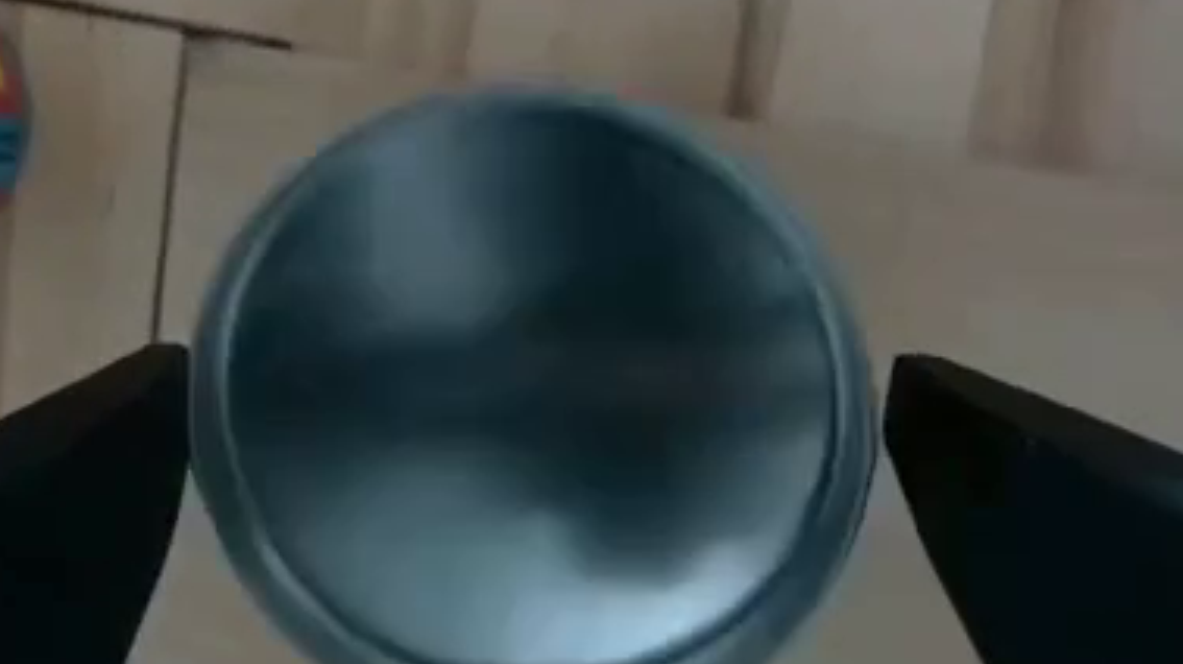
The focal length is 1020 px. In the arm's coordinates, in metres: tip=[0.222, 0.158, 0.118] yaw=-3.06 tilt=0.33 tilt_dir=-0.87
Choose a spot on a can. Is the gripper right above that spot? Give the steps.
Can: pixel (530, 408)
Going straight down, the gripper lands at: (567, 406)
Error right in the picture ≈ -0.002 m
Error up in the picture ≈ 0.003 m
Picture right, in the arm's axes = (cos(yaw), sin(yaw)) = (cos(-3.06), sin(-3.06)) = (-0.997, -0.082)
Picture up, in the arm's axes = (-sin(yaw), cos(yaw)) = (0.082, -0.997)
Move = error right * picture right + error up * picture up = -0.002 * (-0.997, -0.082) + 0.003 * (0.082, -0.997) = (0.002, -0.003) m
Target = tip + move = (0.222, 0.158) + (0.002, -0.003) = (0.224, 0.155) m
Length of the move = sqrt(0.002^2 + (-0.003)^2) = 0.004 m
Lined up (within 0.02 m)? 0.004 < 0.02, so yes
